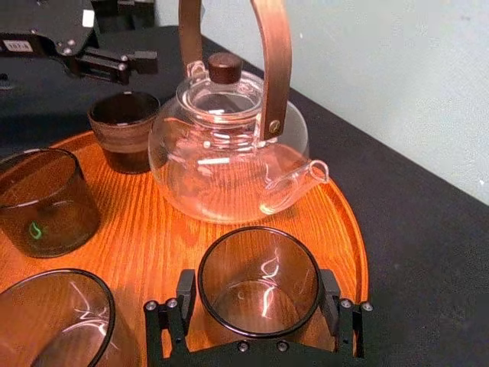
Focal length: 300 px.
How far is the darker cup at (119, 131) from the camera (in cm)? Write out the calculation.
Real size ≈ 8.5 cm
Endpoints: (114, 170), (126, 92)
Size in the image = √((126 - 114)² + (170 - 92)²) = 79 px
Distance = focal length · real size / size in the image = 300 · 8.5 / 79 = 32.3 cm
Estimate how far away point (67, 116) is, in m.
0.40
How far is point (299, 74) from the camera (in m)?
0.46
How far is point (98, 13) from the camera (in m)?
0.29
